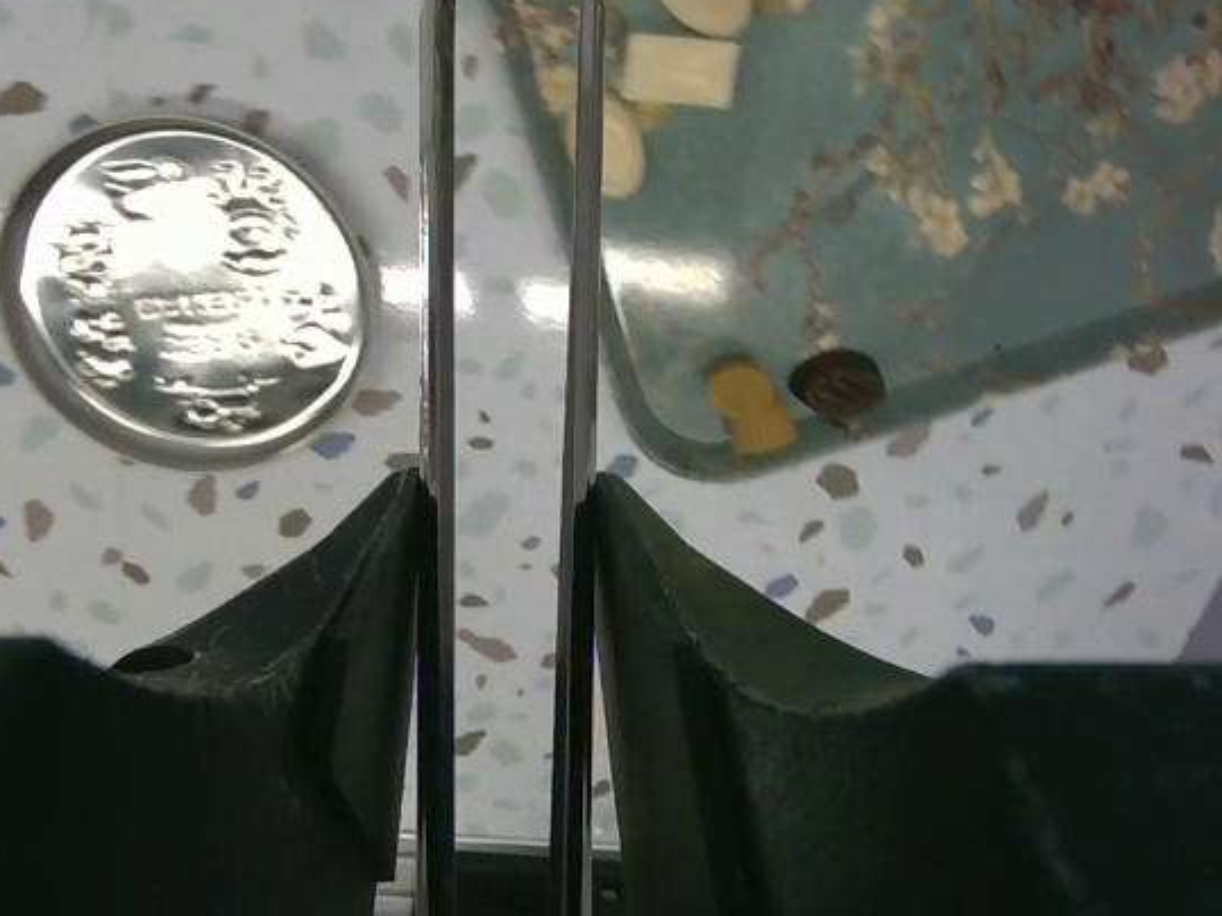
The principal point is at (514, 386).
Input: Relative to the camera, what is the 3D location of the round metal lid? Give three values in mm along the axes x right, y down, z forward.
Output: (-124, -36, 337)
